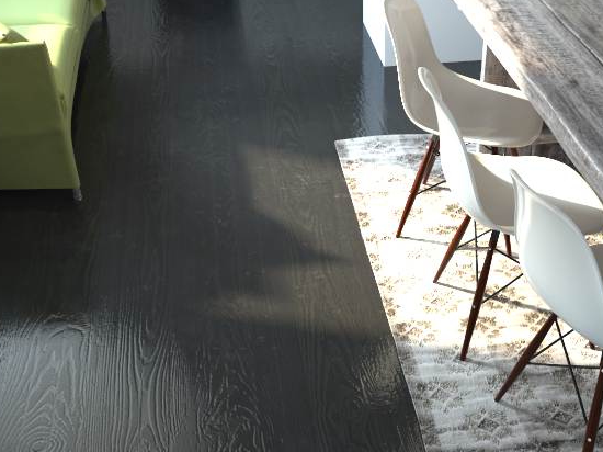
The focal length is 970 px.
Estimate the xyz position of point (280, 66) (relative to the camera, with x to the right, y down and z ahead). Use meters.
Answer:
(-0.10, -0.76, 4.65)

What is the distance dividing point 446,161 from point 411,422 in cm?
70

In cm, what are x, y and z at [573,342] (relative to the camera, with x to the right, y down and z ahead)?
(80, 34, 283)

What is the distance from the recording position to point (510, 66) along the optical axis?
2.70 metres

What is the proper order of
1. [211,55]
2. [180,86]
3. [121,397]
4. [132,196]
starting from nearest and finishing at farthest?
[121,397], [132,196], [180,86], [211,55]

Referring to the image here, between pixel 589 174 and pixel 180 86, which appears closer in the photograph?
pixel 589 174

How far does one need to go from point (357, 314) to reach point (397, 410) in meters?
0.44

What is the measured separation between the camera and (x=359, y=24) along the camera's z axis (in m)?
5.10

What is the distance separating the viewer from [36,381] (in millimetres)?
2782

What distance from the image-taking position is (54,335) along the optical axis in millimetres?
2956

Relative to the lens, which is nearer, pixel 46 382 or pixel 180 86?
pixel 46 382

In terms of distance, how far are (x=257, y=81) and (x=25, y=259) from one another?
5.24 ft

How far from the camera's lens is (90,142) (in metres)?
4.03

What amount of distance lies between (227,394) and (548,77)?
1226 mm

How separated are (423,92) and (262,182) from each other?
2.46 feet

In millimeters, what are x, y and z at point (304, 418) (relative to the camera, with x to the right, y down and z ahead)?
(8, 514, 2614)

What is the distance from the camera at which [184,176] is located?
3762 millimetres

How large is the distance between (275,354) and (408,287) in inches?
20.3

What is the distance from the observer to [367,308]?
3011 millimetres

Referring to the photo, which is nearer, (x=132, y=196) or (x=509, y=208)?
(x=509, y=208)

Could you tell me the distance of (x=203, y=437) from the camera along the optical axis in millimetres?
2570

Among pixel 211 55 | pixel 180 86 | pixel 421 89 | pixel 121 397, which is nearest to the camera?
pixel 121 397

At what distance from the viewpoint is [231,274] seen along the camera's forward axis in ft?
10.5
